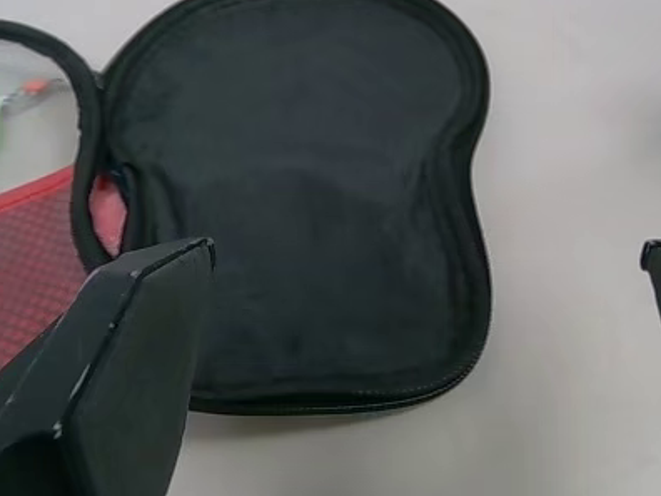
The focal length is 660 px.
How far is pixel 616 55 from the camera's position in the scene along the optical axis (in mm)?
296

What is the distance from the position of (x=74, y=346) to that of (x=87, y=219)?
0.593 feet

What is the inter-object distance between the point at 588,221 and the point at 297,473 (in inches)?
5.07

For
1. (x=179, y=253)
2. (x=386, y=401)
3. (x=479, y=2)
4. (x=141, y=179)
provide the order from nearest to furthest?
(x=179, y=253), (x=386, y=401), (x=141, y=179), (x=479, y=2)

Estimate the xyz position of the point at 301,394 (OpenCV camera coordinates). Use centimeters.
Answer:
(-0.8, 4.1, 18.8)

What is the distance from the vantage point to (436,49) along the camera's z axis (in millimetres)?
307

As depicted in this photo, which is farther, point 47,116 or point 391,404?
point 47,116

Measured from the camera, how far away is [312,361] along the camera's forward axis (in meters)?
0.195

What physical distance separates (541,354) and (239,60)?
19.8 cm

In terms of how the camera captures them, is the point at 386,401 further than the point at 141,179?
No

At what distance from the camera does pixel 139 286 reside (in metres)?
0.078

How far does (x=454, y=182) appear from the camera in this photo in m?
0.240

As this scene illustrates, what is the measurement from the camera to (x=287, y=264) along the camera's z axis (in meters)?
0.220

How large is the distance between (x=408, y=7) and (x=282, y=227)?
167 mm

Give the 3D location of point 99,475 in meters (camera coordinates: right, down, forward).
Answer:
(-0.022, 0.022, 0.066)

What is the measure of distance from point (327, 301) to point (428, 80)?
5.11 inches

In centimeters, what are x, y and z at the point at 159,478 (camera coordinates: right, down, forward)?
(-2.0, 2.7, 8.1)

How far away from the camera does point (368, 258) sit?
0.219m

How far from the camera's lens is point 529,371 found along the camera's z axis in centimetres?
18.6

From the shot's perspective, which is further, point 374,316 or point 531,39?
point 531,39

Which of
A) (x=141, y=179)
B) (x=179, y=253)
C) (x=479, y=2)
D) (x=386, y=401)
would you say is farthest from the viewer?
(x=479, y=2)

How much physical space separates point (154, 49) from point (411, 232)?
0.173 meters

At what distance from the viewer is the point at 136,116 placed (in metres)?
0.284
